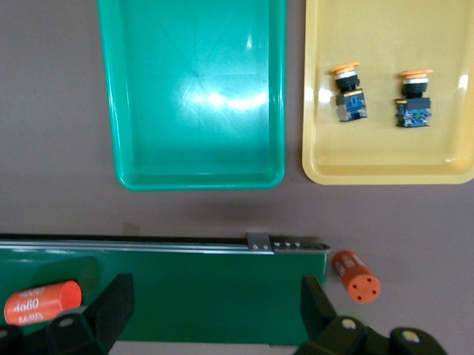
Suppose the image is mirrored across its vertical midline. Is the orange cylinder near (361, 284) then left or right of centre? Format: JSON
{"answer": "left"}
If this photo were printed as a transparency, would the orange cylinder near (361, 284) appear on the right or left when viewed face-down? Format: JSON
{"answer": "left"}
